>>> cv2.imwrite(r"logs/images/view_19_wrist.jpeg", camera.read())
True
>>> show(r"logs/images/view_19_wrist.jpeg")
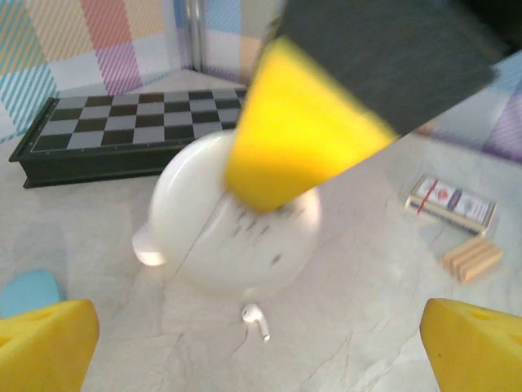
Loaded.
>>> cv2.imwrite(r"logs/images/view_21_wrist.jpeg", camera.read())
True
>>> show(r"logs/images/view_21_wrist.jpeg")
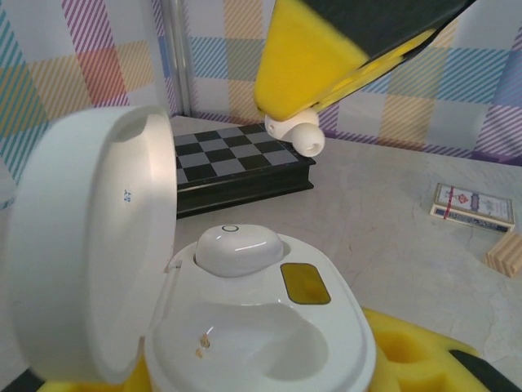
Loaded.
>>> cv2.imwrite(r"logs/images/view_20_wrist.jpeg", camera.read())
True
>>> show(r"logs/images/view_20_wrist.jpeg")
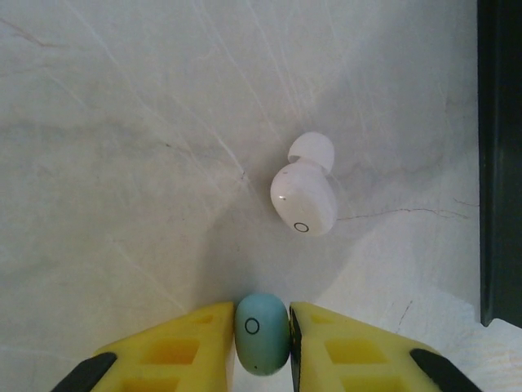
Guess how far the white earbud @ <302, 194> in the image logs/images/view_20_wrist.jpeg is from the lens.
Somewhere near 7.9 centimetres.
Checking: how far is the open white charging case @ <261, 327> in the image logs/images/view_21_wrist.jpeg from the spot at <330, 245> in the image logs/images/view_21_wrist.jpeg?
Looks like 32.8 centimetres.
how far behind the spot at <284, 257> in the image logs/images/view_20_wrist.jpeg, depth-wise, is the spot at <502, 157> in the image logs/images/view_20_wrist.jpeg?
Roughly 4.4 centimetres farther from the camera.
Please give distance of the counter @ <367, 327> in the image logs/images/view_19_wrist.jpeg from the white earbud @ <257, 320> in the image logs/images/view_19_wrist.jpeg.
Estimated: 9.5 centimetres.
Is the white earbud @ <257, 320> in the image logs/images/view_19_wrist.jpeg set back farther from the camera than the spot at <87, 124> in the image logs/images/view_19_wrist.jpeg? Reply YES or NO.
NO
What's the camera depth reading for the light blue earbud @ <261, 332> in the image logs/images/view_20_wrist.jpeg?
Close to 8.2 centimetres.
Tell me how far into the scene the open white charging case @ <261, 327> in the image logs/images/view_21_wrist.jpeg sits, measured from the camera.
Close to 5.5 centimetres.
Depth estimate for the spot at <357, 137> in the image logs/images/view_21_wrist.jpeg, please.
Close to 68.9 centimetres.
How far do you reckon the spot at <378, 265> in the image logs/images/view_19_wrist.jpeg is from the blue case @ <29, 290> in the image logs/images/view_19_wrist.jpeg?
Just about 32.0 centimetres.
